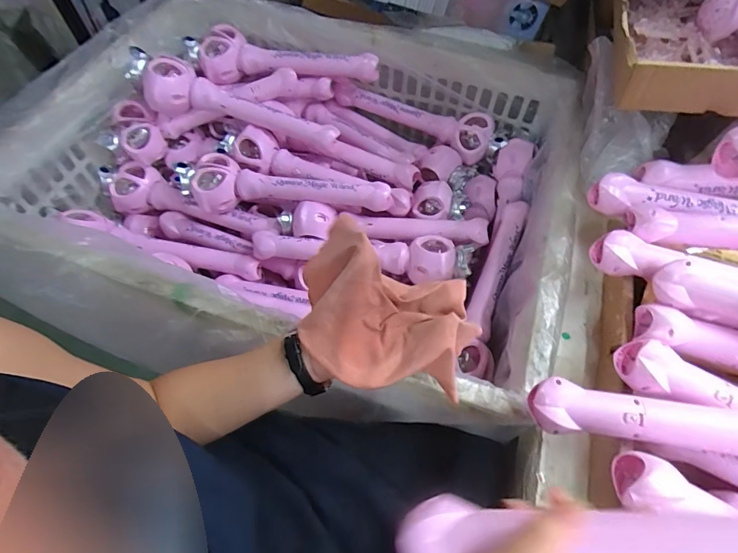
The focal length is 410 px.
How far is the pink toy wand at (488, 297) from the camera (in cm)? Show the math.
Opposite edges: (510, 203), (471, 376)
Real span ≈ 28.0 cm
Span in pixels = √((510 - 471)² + (376 - 203)²) = 177 px
Depth = focal length · real span / span in pixels = 410 · 28.0 / 177 = 64.9 cm
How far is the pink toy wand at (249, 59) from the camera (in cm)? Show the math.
Opposite edges: (198, 57), (377, 57)
Real span ≈ 32.8 cm
Span in pixels = 377 - 198 = 179 px
Depth = focal length · real span / span in pixels = 410 · 32.8 / 179 = 75.1 cm
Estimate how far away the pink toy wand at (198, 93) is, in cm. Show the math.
Opposite edges: (143, 71), (326, 152)
Real span ≈ 34.9 cm
Span in pixels = √((326 - 143)² + (152 - 71)²) = 200 px
Depth = focal length · real span / span in pixels = 410 · 34.9 / 200 = 71.5 cm
